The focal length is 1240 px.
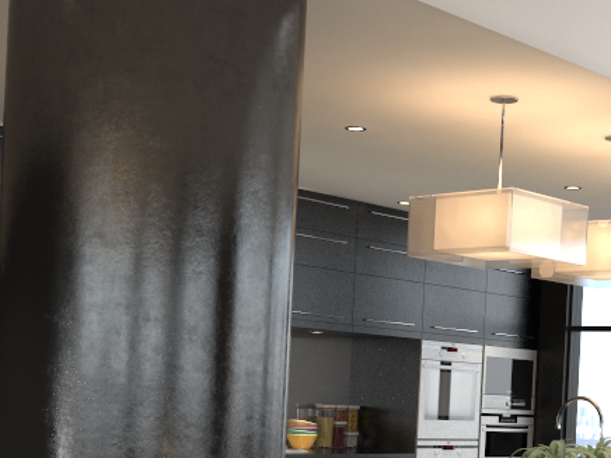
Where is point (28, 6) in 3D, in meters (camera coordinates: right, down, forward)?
(-0.79, -0.63, 3.74)

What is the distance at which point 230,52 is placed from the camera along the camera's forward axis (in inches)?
144

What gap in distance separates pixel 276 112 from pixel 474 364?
5764mm

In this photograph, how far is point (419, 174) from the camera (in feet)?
23.9

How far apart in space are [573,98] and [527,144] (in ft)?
3.28

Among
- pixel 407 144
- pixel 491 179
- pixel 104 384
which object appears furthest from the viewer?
pixel 491 179

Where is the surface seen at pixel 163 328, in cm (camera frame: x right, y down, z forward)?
(-40, 28, 351)

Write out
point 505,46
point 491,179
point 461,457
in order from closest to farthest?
point 505,46
point 491,179
point 461,457

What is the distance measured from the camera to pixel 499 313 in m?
9.39

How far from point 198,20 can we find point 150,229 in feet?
1.99

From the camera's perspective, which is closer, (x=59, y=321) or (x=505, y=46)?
(x=59, y=321)

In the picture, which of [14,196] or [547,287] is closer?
[14,196]

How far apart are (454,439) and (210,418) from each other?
5.72m

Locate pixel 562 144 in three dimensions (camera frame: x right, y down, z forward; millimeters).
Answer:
(1283, -416, 6214)

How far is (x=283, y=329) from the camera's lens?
3706 mm

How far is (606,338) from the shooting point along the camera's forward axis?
9417 millimetres

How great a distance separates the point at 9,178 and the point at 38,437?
0.77 m

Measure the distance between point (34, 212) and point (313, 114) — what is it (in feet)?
8.01

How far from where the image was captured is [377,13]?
4.29m

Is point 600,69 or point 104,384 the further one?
point 600,69

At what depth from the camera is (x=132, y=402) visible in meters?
3.48

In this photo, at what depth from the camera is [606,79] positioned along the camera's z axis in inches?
194

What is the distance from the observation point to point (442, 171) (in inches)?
281
